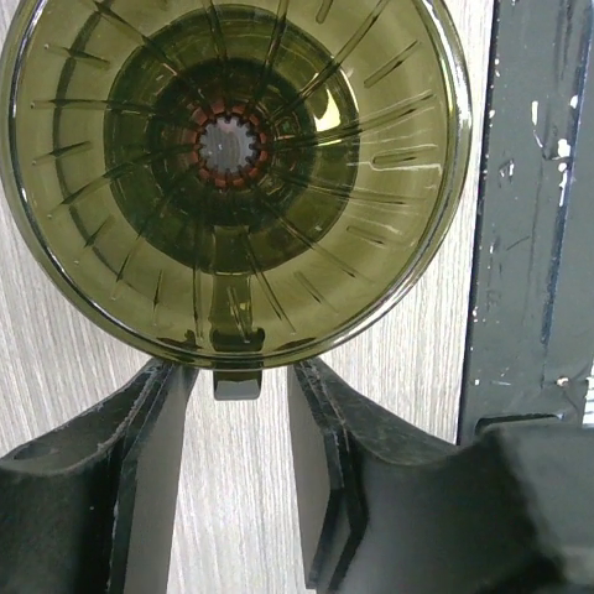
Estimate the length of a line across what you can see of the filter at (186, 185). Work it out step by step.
True size ≈ 10.3 cm
Edge pixels: (5, 185), (460, 185)
Apparent size = 460 - 5 = 455 px
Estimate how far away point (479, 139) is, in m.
0.318
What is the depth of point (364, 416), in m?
0.091
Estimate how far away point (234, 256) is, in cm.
16.3
